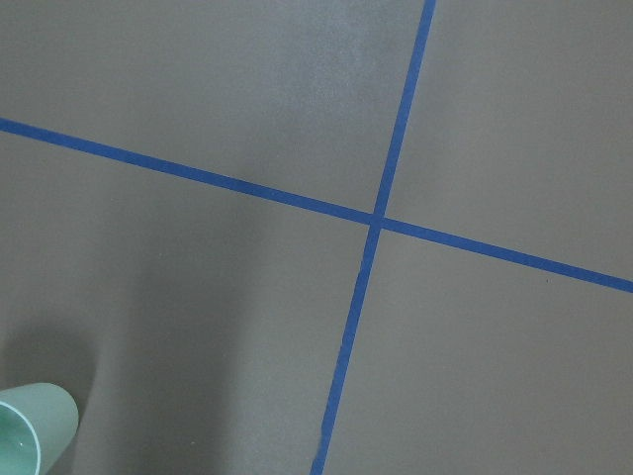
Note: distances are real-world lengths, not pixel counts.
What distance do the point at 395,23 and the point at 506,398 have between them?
1.126 feet

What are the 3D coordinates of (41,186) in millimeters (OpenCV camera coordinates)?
(-225, -40, 372)

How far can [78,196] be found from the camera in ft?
1.23

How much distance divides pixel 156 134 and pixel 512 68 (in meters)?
0.32

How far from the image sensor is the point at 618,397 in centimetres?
40.2

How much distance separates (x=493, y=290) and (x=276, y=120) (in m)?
0.24

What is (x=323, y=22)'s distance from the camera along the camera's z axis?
15.79 inches

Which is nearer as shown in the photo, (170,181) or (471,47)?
(170,181)

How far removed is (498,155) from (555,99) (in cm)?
7.7

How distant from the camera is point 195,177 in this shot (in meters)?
0.38

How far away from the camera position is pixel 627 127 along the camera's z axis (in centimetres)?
41.8

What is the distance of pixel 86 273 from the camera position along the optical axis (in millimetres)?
371

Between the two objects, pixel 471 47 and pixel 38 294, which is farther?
pixel 471 47

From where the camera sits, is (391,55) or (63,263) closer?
(63,263)

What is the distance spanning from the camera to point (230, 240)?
382 mm

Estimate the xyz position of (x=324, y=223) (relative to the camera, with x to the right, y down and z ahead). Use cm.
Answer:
(0.7, -1.1, 39.0)

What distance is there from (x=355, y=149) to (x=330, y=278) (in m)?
0.11

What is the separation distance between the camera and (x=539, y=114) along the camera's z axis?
0.41m

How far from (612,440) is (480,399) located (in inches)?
4.99

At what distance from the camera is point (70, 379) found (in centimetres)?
36.5

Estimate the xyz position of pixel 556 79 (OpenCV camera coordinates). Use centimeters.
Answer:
(21.9, -14.3, 41.5)
